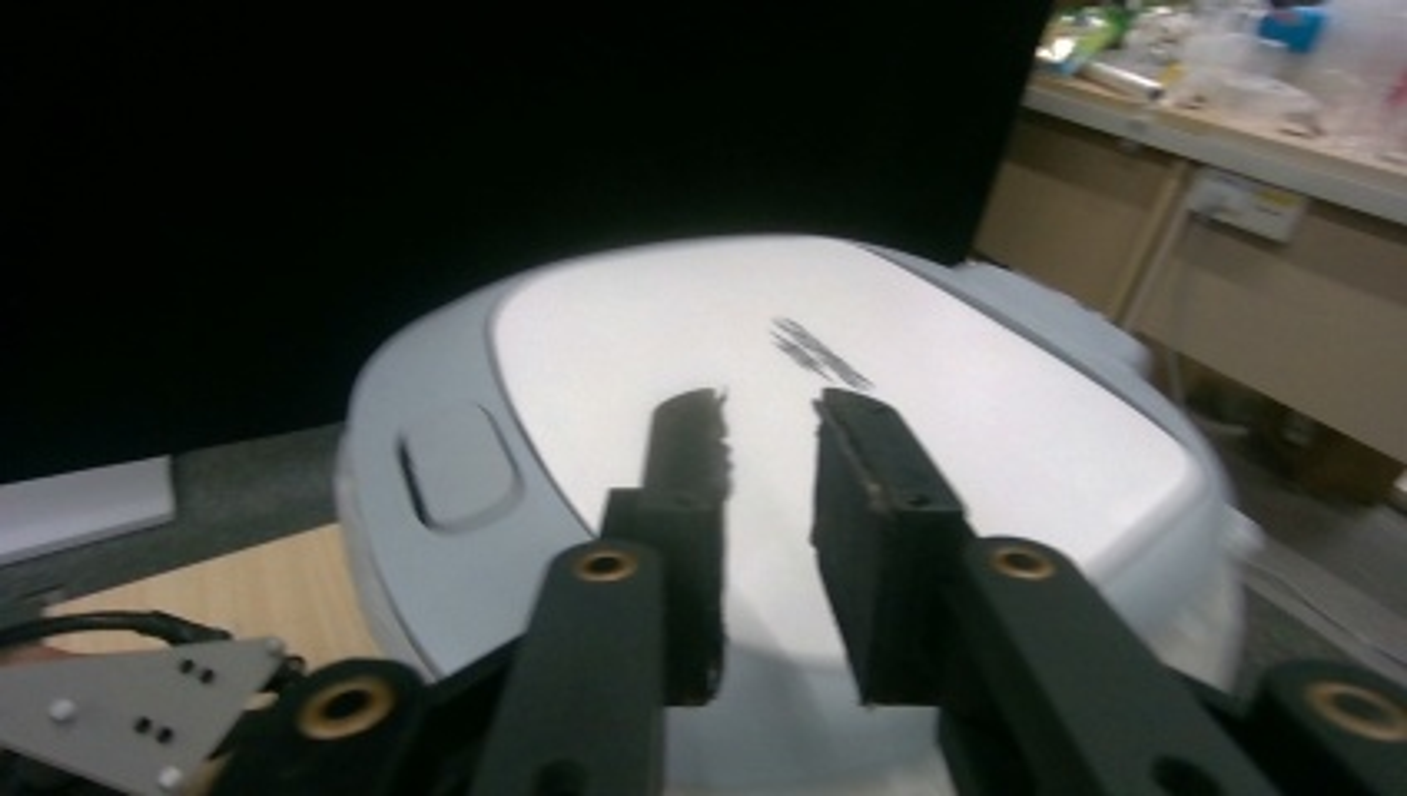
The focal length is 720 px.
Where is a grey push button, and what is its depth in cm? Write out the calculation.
Pixel: (452, 465)
Edges: (409, 490), (502, 447)
Apparent span = sqrt((502 - 409)^2 + (490 - 447)^2) = 102 px
Physical span ≈ 2.1 cm
Depth = focal length * physical span / apparent span = 720 * 2.1 / 102 = 14.8 cm
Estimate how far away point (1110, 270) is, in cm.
150.6
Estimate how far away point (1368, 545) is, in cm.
149.8
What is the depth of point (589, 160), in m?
1.089
